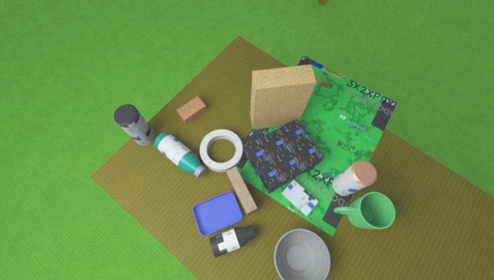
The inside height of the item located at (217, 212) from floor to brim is 1 cm.
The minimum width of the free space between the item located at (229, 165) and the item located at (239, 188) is 1 cm.
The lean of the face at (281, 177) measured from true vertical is 90 deg.
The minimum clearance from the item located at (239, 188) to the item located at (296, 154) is 4 cm.
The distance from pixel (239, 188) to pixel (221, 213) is 8 cm.
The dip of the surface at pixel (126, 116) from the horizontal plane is 0 deg.
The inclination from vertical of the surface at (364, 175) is 90 deg.
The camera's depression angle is 68 deg.
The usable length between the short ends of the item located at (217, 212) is 10 cm.
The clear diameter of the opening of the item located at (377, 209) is 7 cm.
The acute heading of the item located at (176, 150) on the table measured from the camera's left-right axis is 39 deg.
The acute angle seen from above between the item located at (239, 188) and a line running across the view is 63 deg.
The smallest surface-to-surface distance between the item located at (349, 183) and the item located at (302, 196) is 5 cm.
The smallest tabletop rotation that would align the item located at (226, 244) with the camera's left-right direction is 21 deg.
